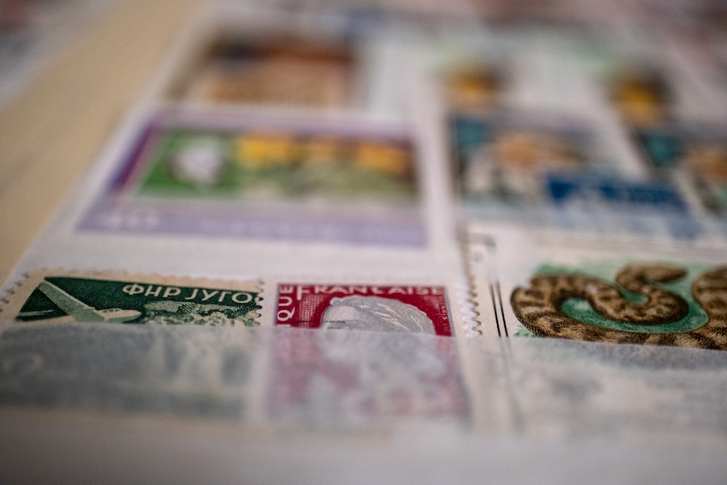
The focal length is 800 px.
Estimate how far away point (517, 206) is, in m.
0.097
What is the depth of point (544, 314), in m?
0.082
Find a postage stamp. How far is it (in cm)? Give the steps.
Position in the image: (267, 182)
Endpoints: (110, 182), (419, 182)
Size in the image = 419 − 110 = 309 px
Physical size ≈ 3.8 cm
Distance from the camera = focal length × physical size ÷ size in the image = 800 × 3.8 ÷ 309 = 9.8 cm
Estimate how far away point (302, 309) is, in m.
0.080
